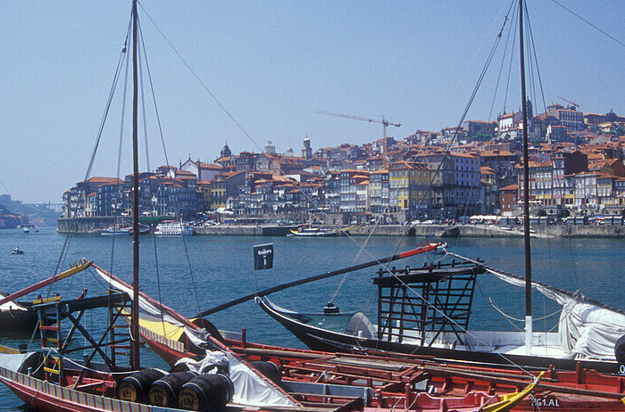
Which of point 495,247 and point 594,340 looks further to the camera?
point 495,247

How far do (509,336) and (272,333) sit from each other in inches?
384

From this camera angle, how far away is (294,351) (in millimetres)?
15884

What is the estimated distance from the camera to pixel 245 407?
11675mm

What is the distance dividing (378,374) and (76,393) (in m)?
5.75

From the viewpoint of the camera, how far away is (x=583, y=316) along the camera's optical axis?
14.0m

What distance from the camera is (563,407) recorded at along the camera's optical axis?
1067 centimetres

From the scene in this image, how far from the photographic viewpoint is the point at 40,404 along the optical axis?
13523mm

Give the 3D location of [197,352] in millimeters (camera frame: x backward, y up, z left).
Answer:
(-15417, -3366, 2603)

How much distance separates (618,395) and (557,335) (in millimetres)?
4601

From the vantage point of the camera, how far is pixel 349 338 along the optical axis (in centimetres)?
1641

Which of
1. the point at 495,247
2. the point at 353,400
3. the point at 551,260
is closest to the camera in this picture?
the point at 353,400

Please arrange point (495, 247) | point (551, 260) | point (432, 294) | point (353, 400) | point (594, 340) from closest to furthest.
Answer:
point (353, 400) → point (594, 340) → point (432, 294) → point (551, 260) → point (495, 247)

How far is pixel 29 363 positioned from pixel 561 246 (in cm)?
6036

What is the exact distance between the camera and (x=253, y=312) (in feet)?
93.3

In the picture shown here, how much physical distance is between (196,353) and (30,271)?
1696 inches

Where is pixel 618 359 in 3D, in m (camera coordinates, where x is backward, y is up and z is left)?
(-12.72, -3.07, -6.09)

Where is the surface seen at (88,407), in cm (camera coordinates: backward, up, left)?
(-1250, -372, 408)

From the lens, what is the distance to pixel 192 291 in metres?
37.7

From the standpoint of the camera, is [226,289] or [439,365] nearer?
[439,365]

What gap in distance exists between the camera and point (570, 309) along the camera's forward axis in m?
14.3

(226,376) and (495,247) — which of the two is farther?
(495,247)

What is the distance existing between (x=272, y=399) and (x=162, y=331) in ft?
22.6
